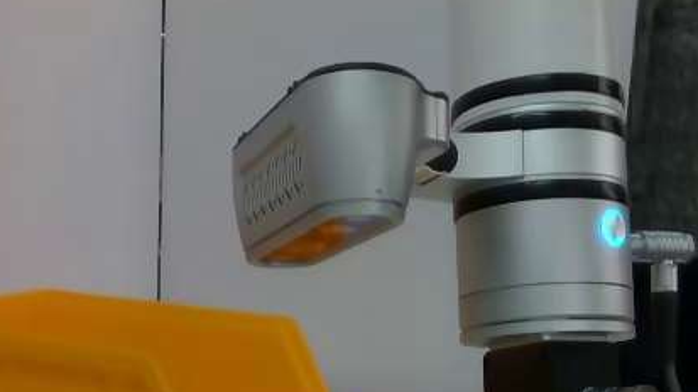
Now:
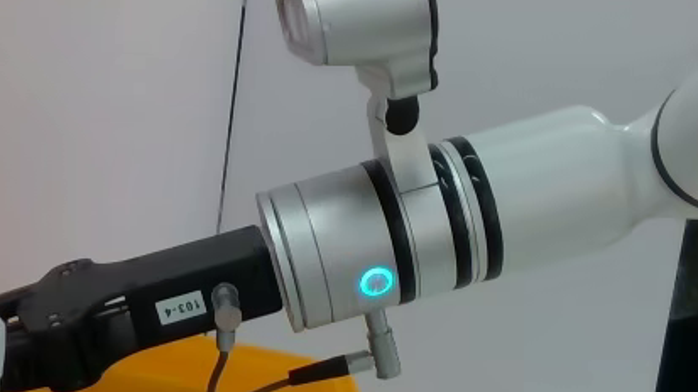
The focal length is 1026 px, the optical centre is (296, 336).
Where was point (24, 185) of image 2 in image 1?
out of view
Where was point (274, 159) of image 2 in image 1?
[208, 115]
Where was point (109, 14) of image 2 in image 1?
out of view
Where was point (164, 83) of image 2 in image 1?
[86, 46]
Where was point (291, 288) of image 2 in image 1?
moved
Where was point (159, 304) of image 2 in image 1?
moved
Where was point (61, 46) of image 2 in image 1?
out of view
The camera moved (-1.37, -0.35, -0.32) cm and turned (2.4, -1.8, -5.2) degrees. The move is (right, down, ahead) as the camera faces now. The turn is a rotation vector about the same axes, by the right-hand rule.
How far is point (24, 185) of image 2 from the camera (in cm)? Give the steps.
Match in image 1: out of view, so can't triangulate
Estimated depth ≈ 70.3 cm
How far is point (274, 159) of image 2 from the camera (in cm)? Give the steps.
Match in image 1: (208, 115)
Lens distortion: small
Without the rotation = (208, 115) rotated by (-2.4, 1.8, 5.2) degrees = (259, 154)
Parallax in x = 259 - 274 = -15 px
Pixels from centre = 259 - 296 = -37 px
Depth = (focal length × move right - pixels from centre × move ahead) / parallax = (1026 × (-1.37) - (-37) × (-0.32)) / (-15) = (-1405.62 - 11.84) / (-15) = -1417.46 / (-15) = 94.5 cm
